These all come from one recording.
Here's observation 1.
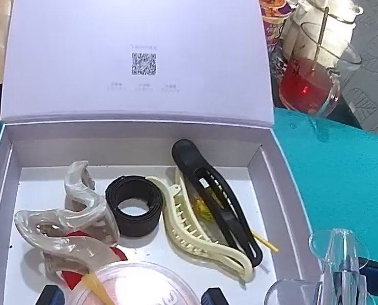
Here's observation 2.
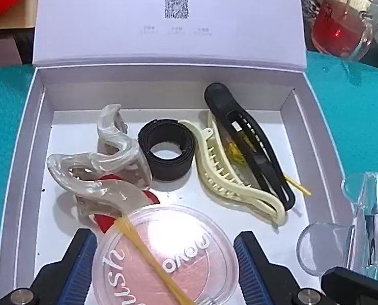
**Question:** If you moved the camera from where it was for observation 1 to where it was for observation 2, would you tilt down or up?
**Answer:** down

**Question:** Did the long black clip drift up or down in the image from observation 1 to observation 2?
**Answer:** up

